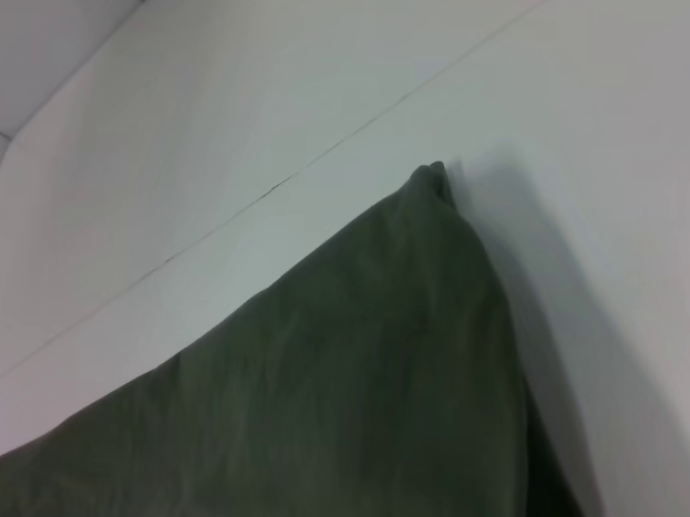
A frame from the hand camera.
[request] Between the spot at (289, 291) and the spot at (102, 130), which is nearer the lens? Tell me briefly.
[reply] the spot at (289, 291)
[request] The spot at (474, 177) to the spot at (156, 454), how far? Tell me briefly.
[reply] Roughly 238 mm in a straight line.
[request] How far apart are the spot at (135, 290) and the spot at (14, 141) in real space, point to point? Tell me briefly.
[reply] Straight line: 764 mm.
[request] What's the distance to the spot at (156, 454) from the camera position? Tell me briefly.
[reply] Somewhere near 390 mm.
[request] Estimate how far the spot at (105, 31) lies from the spot at (289, 291) in the physical scene. Tell me briefly.
[reply] Best guess: 809 mm.
[request] Is it the spot at (135, 290) or the spot at (105, 31) that's closer to the camera? Tell me briefly.
[reply] I'd say the spot at (135, 290).
[request] How far is the spot at (14, 141) from where the picture was taken? Tell me briefly.
[reply] The spot at (14, 141) sits about 1152 mm away.
[request] What distance separates the spot at (474, 177) from the camera? Tell me briefly.
[reply] 331 mm or so.
